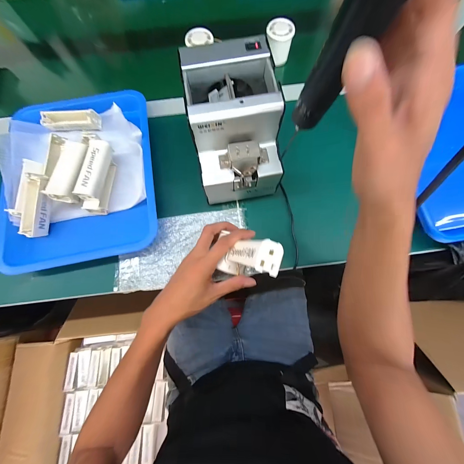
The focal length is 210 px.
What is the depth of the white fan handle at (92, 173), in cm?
35.0
